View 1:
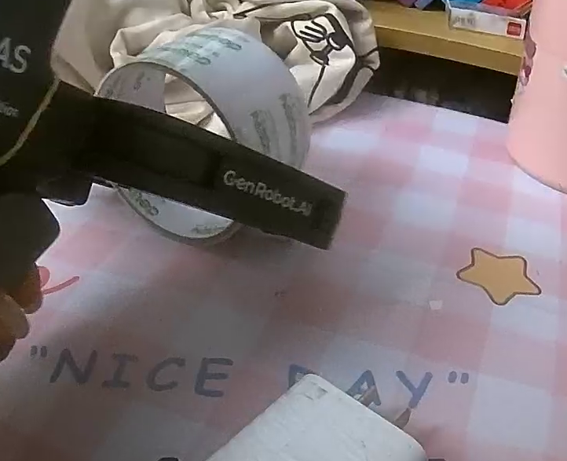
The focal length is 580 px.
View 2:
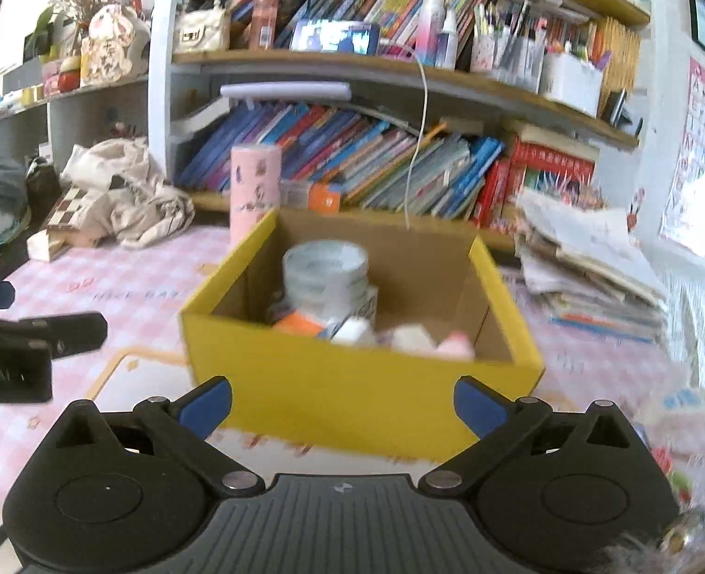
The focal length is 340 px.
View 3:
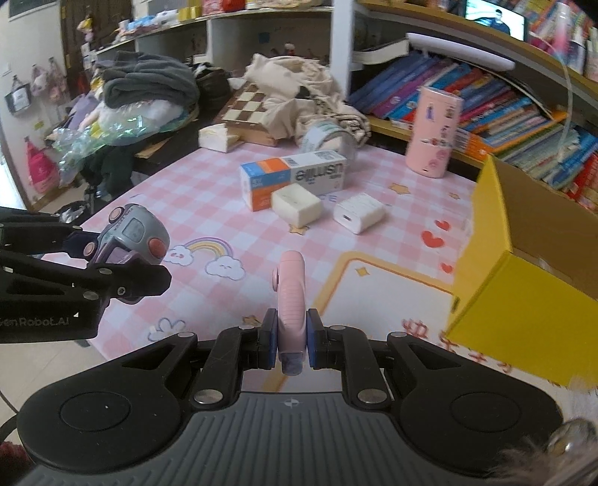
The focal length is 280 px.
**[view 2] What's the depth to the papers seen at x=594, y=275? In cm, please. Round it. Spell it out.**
forty-five centimetres

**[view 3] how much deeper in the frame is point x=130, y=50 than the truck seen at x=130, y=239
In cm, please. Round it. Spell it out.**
sixty-five centimetres

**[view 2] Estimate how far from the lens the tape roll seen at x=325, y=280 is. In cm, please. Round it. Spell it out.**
thirty-one centimetres

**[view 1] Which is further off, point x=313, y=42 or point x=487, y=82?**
point x=487, y=82

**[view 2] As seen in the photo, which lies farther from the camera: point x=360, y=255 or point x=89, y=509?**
point x=360, y=255

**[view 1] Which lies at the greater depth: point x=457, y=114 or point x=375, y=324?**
point x=457, y=114

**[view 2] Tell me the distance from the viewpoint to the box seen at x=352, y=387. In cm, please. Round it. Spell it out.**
twenty-two centimetres

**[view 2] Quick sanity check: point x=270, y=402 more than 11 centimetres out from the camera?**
yes

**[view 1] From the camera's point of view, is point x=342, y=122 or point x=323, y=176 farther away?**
point x=342, y=122

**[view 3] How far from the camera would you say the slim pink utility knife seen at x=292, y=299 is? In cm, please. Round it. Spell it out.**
fourteen centimetres

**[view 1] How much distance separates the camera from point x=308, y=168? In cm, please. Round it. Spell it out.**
thirty-one centimetres

